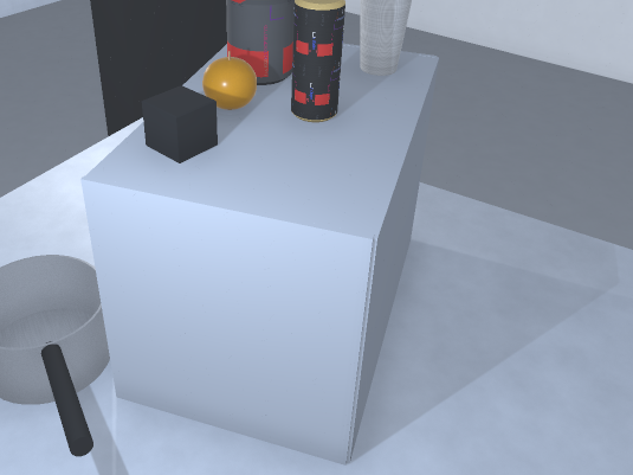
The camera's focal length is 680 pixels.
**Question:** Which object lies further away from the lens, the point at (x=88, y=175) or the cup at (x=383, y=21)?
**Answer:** cup at (x=383, y=21)

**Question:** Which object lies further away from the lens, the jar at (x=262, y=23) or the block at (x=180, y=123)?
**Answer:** jar

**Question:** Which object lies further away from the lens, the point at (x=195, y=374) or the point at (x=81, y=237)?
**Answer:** point at (x=81, y=237)

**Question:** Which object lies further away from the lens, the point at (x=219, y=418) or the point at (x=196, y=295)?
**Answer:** point at (x=219, y=418)

